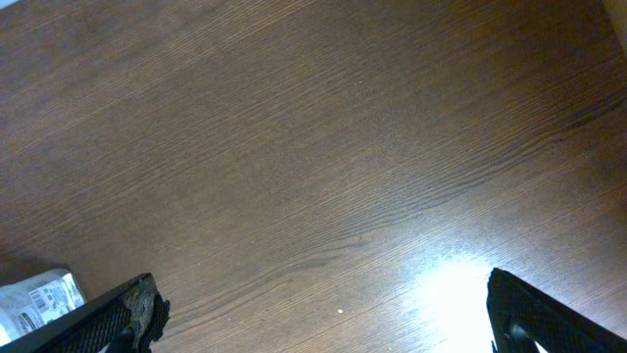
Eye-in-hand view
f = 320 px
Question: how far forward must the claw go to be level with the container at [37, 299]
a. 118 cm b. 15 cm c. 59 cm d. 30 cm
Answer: b

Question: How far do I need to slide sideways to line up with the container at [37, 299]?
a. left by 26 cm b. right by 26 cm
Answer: a

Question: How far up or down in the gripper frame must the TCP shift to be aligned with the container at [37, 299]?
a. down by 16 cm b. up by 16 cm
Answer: a

